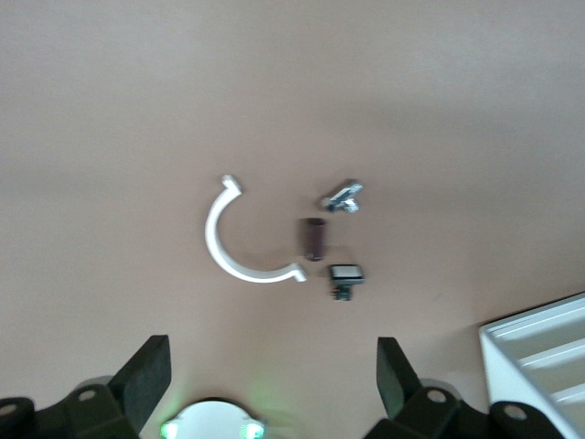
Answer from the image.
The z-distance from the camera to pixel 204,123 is 47.4 cm.
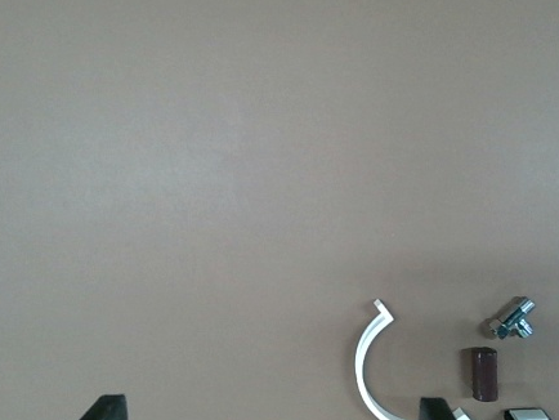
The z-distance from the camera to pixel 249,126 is 62.7 cm.
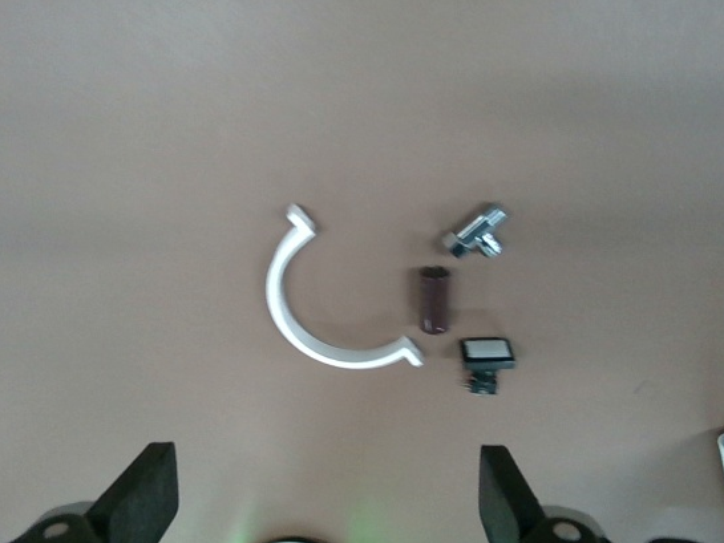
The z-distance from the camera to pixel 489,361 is 50.6 cm.
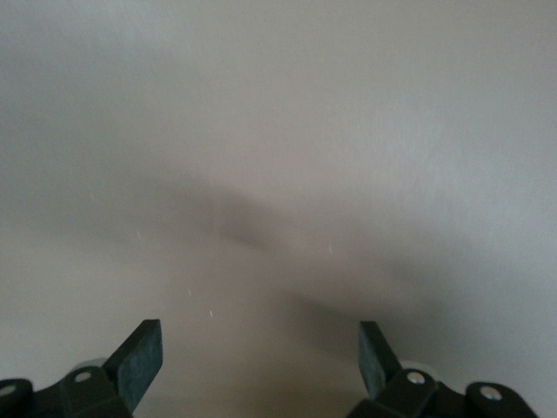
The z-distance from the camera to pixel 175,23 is 21.5 cm.
